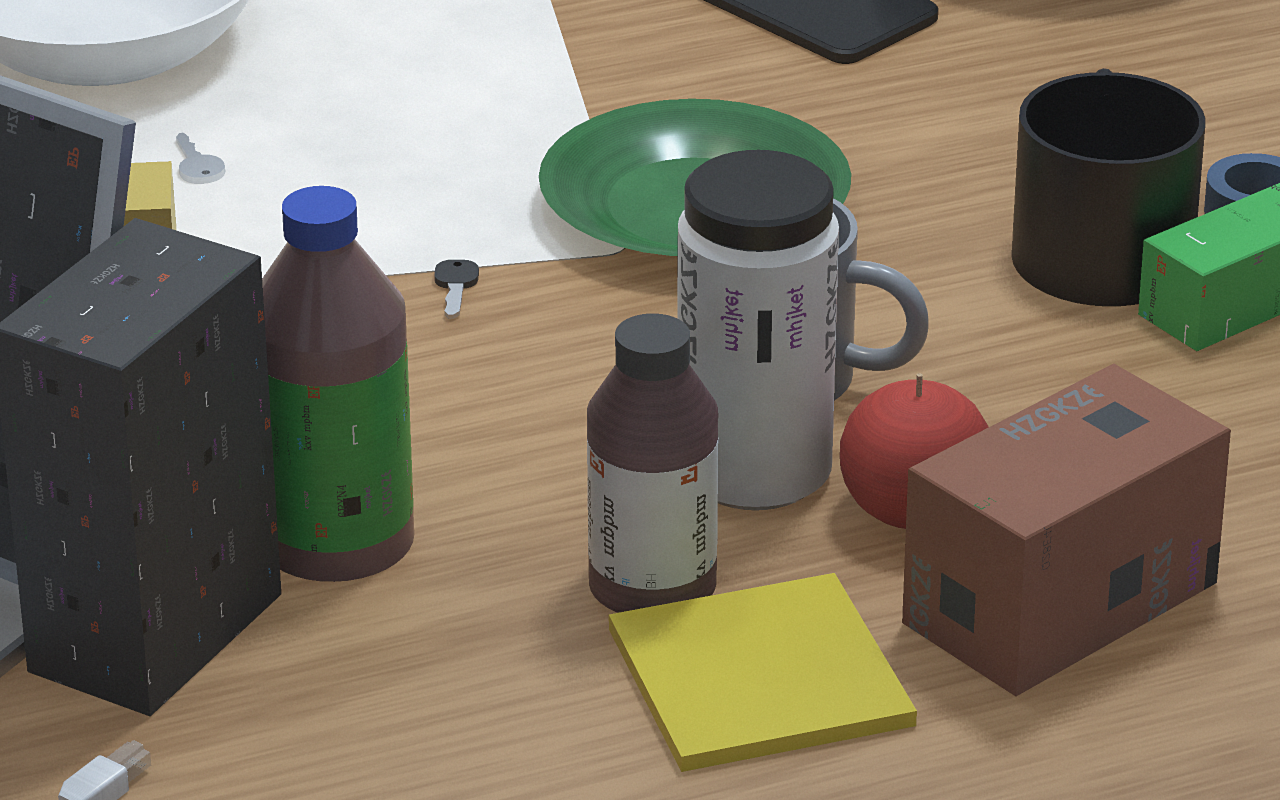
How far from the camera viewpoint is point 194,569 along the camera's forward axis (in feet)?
5.414

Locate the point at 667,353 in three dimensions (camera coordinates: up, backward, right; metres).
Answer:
(0.018, -1.650, 0.011)

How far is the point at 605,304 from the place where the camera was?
191.0 cm

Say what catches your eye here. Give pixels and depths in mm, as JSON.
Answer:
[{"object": "key", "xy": [198, 163], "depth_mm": 2009}, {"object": "box", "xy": [1064, 527], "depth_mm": 1633}]

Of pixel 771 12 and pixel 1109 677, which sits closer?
pixel 1109 677

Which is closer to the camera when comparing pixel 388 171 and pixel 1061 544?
pixel 1061 544

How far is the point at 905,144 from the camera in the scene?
2.032 m

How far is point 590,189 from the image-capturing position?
1978 millimetres

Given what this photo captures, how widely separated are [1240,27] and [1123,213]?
0.944 ft

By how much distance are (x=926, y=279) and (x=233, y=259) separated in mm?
419

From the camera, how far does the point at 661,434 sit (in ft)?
5.445

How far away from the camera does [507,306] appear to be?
6.261 feet

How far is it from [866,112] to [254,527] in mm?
500

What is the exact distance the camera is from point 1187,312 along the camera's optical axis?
187.0 cm

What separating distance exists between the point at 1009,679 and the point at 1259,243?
31.0 centimetres

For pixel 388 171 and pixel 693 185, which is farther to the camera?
pixel 388 171

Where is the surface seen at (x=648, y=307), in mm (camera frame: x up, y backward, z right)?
(42, -1907, 4)

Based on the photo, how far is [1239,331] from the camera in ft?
6.188
